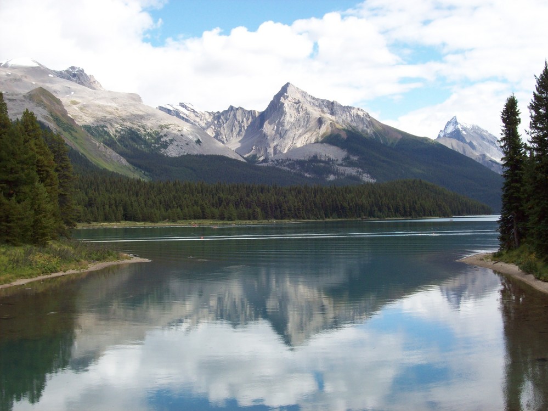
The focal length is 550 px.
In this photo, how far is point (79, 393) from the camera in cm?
2093

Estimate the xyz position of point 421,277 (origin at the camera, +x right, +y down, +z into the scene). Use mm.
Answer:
(15323, 7492, 56992)

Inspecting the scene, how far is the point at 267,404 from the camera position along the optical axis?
1973 centimetres

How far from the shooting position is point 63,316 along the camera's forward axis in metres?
35.8

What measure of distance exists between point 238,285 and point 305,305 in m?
12.6

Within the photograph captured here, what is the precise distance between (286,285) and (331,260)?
25700 mm

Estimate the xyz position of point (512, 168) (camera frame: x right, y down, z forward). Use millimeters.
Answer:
(28461, -4392, 65361)

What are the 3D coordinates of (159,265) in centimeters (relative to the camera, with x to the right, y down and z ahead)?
(-1466, 775, 7026)

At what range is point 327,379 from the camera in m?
22.4

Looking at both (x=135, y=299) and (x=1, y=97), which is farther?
(x=1, y=97)

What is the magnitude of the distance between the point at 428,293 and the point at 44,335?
98.1 ft

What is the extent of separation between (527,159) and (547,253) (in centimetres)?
1015

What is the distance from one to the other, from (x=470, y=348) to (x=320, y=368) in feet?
27.6

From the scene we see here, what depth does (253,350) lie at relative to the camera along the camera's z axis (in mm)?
27563

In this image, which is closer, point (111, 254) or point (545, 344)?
point (545, 344)

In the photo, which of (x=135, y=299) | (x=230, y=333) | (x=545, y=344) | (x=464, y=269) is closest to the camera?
(x=545, y=344)

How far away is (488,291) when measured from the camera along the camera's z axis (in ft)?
150

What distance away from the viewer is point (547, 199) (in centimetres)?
4880

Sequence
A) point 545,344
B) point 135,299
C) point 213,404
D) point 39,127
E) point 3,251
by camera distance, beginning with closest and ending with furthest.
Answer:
point 213,404, point 545,344, point 135,299, point 3,251, point 39,127

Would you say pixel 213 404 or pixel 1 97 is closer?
pixel 213 404

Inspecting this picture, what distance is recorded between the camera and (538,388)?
20.2 meters

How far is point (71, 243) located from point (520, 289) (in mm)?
56769

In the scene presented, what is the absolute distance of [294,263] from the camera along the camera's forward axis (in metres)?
73.5
